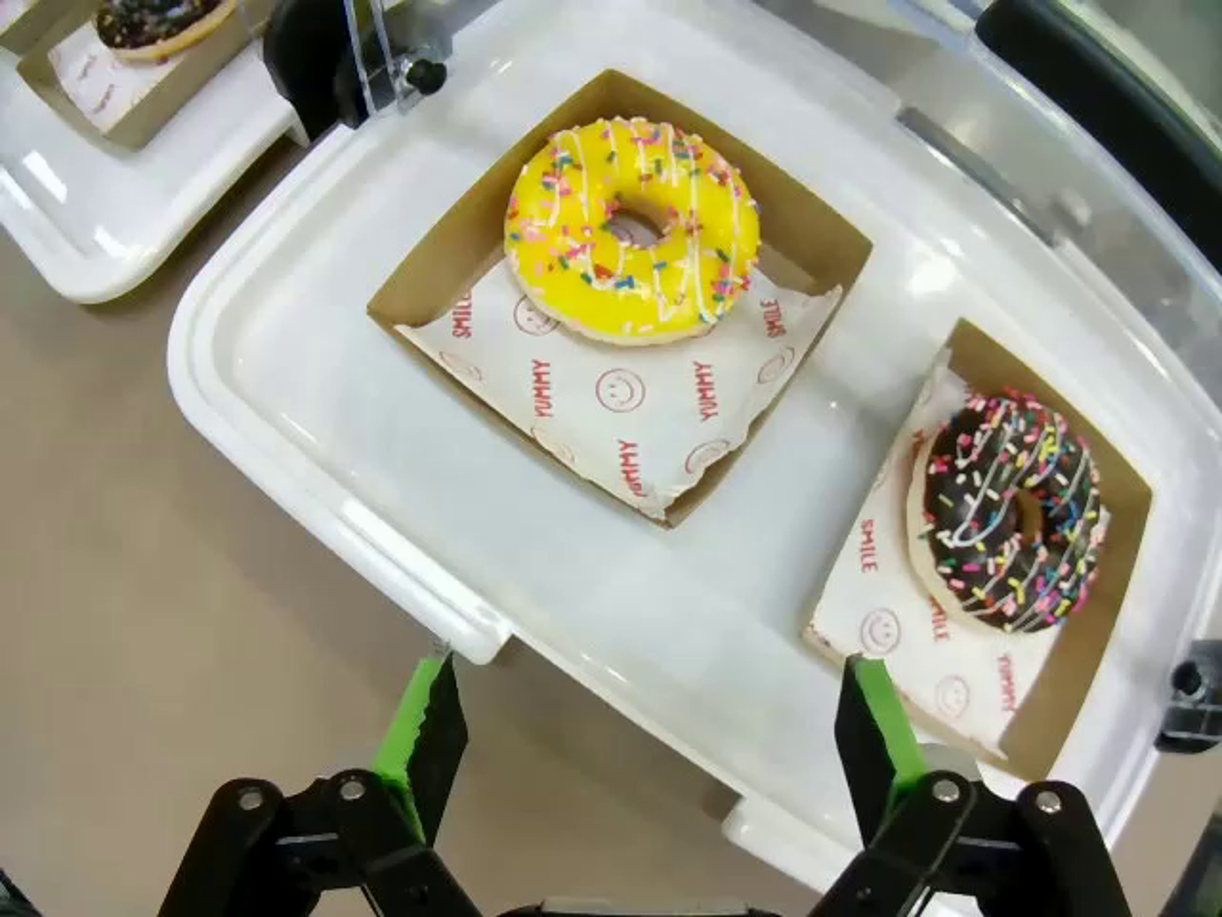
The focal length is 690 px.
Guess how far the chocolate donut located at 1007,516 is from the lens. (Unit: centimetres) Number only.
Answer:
22.4
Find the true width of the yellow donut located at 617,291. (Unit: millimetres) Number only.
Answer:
91
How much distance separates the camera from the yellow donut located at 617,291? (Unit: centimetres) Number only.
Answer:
23.2
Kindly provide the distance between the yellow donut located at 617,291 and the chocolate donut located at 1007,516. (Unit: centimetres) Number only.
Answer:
16.2
